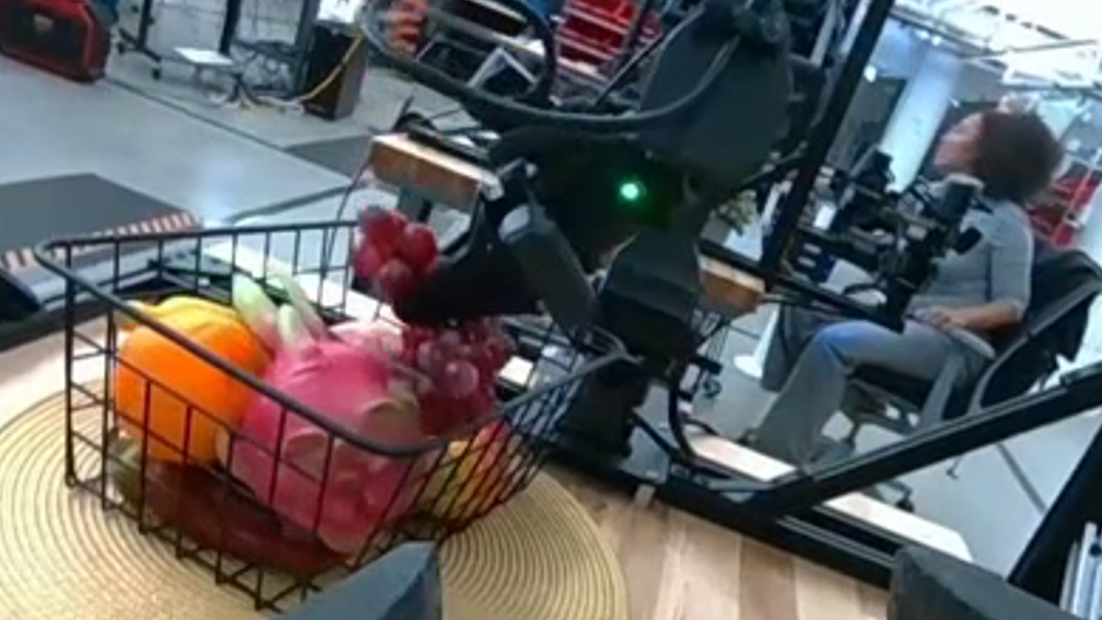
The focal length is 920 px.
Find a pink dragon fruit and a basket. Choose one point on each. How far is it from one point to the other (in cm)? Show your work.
Pink dragon fruit: pixel (332, 485), depth ≈ 40.3 cm
Basket: pixel (409, 491), depth ≈ 43.0 cm
Difference in the image plane ≈ 2.8 cm
Depth difference = 43.0 − 40.3 = 2.7 cm
Straight-line distance = √(difference in the image plane² + depth difference²) = √(2.8² + 2.7²) = 3.9 cm
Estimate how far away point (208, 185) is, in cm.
375.4
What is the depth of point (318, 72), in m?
5.289
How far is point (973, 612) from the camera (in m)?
0.087
